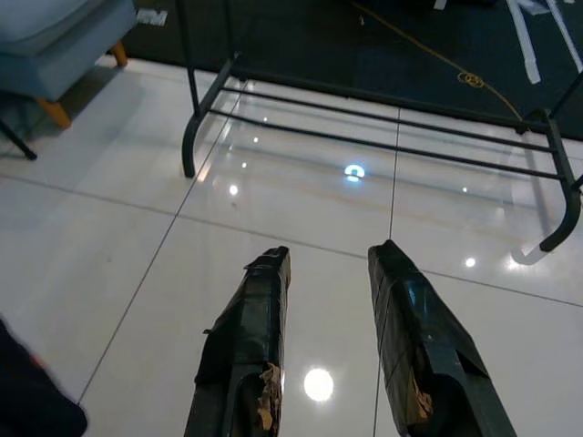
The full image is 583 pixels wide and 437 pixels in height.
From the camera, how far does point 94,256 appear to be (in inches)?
32.38

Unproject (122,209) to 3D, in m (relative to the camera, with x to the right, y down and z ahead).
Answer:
(-0.416, -0.010, 0.894)

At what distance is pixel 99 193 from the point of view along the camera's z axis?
91.8cm

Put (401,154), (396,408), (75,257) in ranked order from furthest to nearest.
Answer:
1. (401,154)
2. (75,257)
3. (396,408)

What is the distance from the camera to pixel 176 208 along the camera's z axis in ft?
2.97

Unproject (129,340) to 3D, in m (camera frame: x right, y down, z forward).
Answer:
(-0.322, 0.252, 0.723)

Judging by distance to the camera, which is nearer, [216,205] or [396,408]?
[396,408]

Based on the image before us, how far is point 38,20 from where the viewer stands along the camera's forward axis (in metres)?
0.81

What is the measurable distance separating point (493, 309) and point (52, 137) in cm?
120.9

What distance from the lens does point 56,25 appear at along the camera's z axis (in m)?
0.84

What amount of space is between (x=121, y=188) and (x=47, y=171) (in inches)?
8.11

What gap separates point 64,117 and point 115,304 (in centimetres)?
58.4

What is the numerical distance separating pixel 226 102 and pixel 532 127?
0.94 metres

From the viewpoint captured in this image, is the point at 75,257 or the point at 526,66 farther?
the point at 526,66

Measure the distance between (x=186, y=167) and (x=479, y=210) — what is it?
0.77 metres

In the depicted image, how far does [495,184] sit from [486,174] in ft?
0.13

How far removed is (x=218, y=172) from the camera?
979 millimetres

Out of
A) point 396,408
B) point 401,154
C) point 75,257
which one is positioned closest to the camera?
point 396,408

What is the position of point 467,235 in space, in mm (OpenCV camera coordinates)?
(435, 54, 910)

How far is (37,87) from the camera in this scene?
888 millimetres

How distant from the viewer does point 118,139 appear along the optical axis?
3.367ft

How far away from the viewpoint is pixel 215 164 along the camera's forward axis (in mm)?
996
